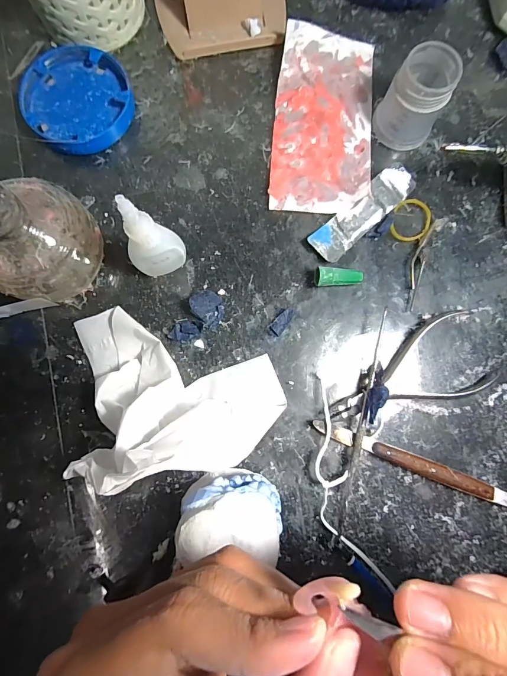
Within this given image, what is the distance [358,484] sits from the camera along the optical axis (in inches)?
9.26

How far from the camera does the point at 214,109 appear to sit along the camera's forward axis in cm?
27.2

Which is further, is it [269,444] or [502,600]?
[269,444]

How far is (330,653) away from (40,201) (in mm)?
253

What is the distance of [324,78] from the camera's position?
0.274 m

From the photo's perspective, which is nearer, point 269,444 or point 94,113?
point 269,444

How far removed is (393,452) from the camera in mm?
233

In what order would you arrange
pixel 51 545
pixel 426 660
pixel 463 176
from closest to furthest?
pixel 426 660 → pixel 51 545 → pixel 463 176

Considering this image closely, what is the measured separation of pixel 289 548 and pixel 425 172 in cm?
29.2

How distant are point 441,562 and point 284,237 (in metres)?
0.248

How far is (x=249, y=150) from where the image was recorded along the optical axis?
268mm

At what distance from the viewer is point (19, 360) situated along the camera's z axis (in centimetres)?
24.6

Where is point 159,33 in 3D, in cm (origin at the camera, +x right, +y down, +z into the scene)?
(-7.6, -24.5, 27.9)

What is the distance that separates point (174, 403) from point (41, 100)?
0.257 m

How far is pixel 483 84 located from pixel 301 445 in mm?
319

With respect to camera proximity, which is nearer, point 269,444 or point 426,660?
point 426,660

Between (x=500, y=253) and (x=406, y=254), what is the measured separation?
0.070m

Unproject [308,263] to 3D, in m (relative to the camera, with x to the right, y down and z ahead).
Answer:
(0.041, -0.056, 0.258)

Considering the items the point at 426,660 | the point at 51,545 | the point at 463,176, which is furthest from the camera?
the point at 463,176

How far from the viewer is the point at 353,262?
258mm

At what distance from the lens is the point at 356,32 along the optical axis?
283 millimetres

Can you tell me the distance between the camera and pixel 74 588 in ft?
0.722

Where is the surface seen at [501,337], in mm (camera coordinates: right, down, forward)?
(179, 0, 250)
